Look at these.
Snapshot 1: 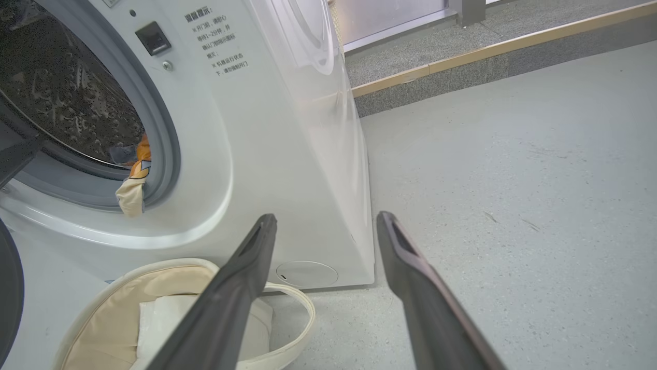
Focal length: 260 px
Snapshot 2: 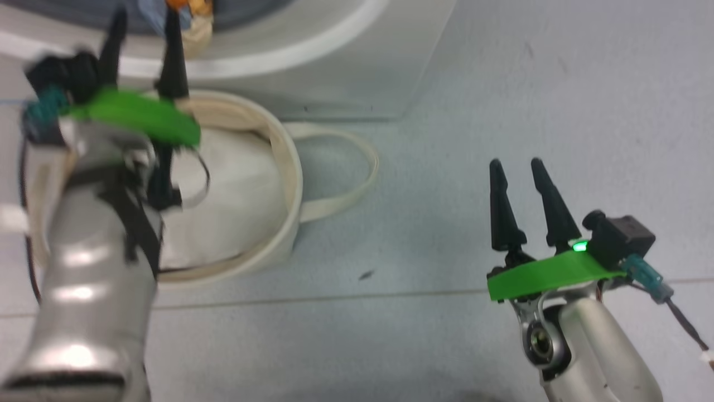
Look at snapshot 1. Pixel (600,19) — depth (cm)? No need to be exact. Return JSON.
{"answer_cm": 71}
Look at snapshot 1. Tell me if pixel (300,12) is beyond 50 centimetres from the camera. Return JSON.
{"answer": false}
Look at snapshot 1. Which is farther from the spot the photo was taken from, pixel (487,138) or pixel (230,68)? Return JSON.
{"answer": "pixel (487,138)"}
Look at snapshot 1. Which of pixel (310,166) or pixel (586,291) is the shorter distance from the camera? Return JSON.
{"answer": "pixel (310,166)"}
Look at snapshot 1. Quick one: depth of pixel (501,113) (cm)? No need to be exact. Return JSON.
{"answer_cm": 74}
